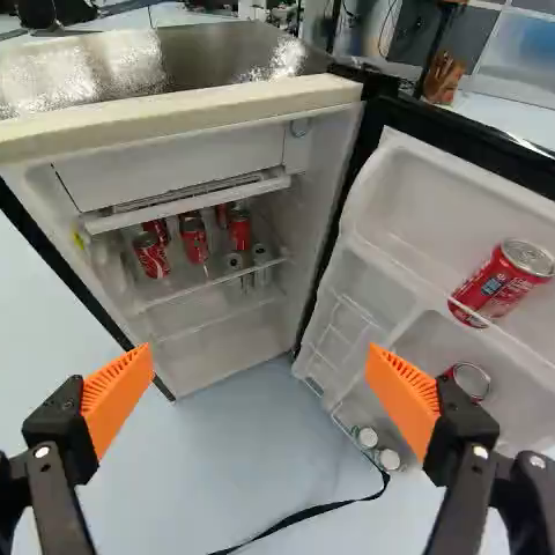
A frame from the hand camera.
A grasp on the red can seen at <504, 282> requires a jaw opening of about 5.0 centimetres.
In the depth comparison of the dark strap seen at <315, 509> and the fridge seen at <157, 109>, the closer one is the fridge.
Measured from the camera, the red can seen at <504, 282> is 28.0 centimetres away.
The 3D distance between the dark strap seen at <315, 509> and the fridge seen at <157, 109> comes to 90.6 centimetres.
